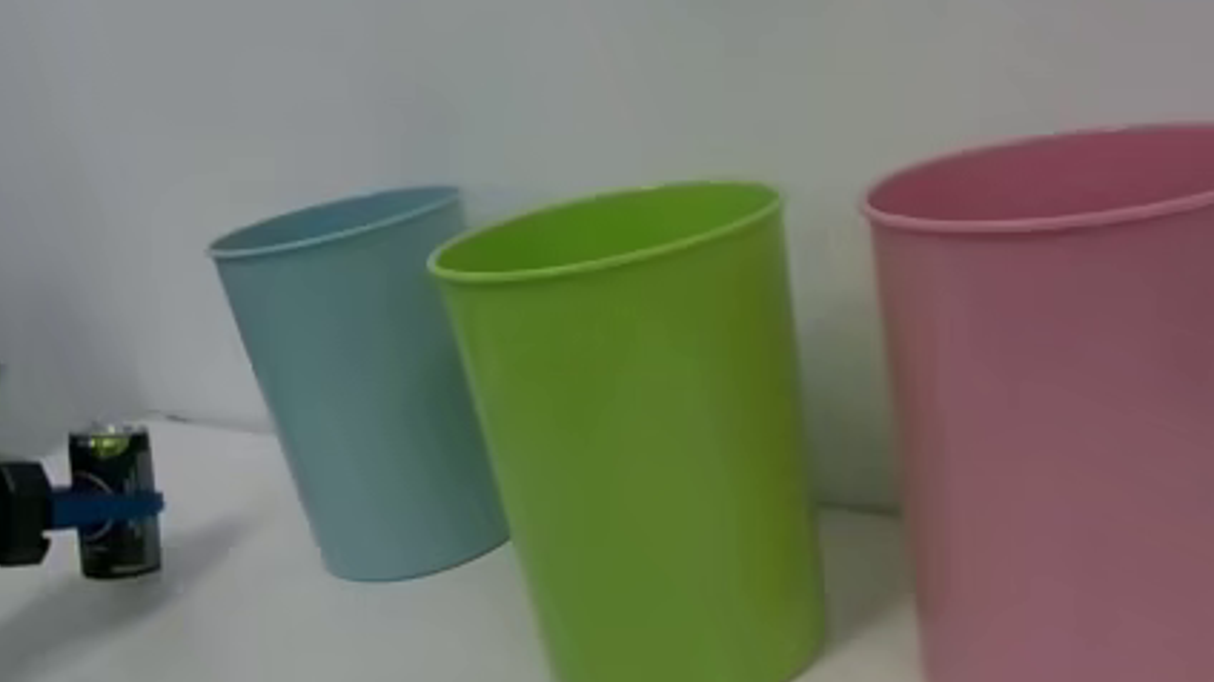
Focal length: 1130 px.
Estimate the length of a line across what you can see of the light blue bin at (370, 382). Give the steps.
True size ≈ 25.4 cm
Edge pixels: (331, 205), (418, 576)
Apparent size = √((418 − 331)² + (576 − 205)²) = 381 px
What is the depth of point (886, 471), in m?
0.665
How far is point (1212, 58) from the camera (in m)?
0.443
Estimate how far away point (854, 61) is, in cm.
53.5
